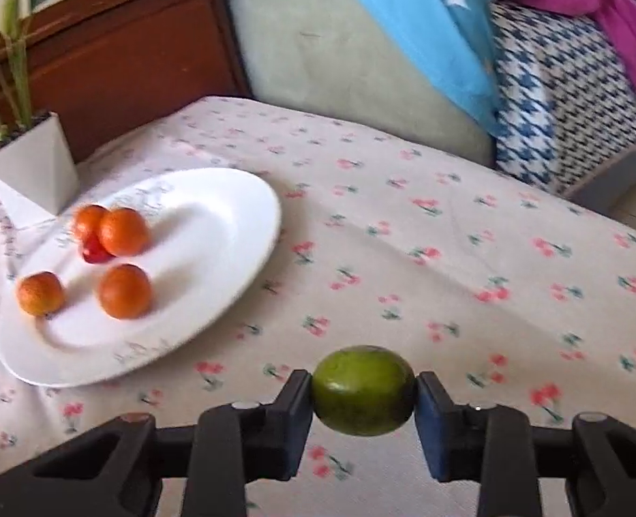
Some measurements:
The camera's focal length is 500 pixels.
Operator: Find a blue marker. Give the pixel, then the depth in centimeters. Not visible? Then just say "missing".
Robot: missing
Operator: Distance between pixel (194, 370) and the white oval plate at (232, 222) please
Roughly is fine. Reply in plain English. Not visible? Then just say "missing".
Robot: 11 cm
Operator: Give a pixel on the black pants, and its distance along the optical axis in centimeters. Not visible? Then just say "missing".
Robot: missing
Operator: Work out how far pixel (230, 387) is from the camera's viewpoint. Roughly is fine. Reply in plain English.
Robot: Looks like 23 cm.
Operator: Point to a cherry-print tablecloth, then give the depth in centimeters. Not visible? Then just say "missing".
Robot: (504, 269), 24 cm
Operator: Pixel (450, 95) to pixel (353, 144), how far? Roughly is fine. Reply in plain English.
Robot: They're about 8 cm apart.
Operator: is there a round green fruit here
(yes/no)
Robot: yes
